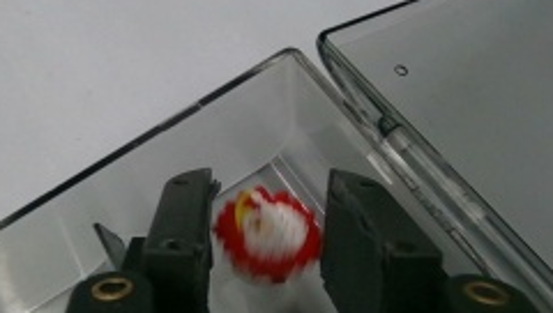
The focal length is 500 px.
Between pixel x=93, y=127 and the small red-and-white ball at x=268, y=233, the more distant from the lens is pixel x=93, y=127.
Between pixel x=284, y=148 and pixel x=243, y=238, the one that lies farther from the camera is pixel x=284, y=148.
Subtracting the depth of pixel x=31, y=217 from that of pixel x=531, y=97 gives 5.4 cm.
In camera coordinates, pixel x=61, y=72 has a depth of 17.5 cm.
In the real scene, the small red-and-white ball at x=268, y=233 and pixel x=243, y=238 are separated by 0.5 cm, point to point.
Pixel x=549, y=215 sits 14.0 cm from the camera.
